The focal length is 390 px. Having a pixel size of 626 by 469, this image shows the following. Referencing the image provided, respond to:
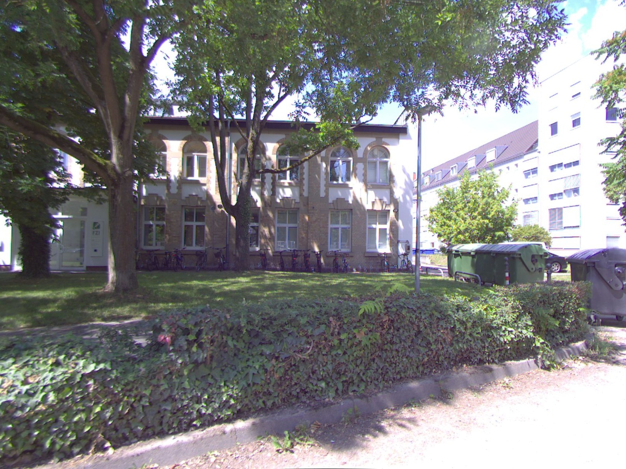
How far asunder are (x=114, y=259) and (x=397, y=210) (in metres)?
15.8

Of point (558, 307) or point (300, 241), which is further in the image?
point (300, 241)

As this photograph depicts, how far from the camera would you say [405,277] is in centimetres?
1304

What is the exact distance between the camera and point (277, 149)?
56.5ft

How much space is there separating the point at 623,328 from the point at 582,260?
129 centimetres

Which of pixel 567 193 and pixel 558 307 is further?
pixel 567 193

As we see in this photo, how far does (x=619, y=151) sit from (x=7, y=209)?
1766 cm

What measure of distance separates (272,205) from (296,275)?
8.42 m

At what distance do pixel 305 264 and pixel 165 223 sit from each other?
7.92 metres

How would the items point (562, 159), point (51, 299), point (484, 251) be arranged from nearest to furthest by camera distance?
point (51, 299) < point (484, 251) < point (562, 159)

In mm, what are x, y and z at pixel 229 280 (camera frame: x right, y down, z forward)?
(-2472, 1307, 11619)

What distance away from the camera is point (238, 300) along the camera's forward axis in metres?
7.81

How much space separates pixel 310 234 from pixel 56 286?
1309cm

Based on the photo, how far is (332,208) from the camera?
21.7 metres

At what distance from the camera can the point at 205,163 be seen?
20.9m

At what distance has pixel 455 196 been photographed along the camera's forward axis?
3645cm

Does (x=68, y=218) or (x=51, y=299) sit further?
(x=68, y=218)

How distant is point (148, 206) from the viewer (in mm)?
23487

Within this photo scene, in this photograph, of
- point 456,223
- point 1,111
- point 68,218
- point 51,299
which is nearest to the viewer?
point 1,111

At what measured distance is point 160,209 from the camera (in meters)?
25.7

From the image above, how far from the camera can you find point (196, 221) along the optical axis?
21.1 metres

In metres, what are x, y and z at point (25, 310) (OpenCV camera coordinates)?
(-4.70, 1.20, 6.52)

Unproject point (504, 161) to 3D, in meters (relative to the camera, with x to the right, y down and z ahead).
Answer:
(25.38, -9.33, 50.09)
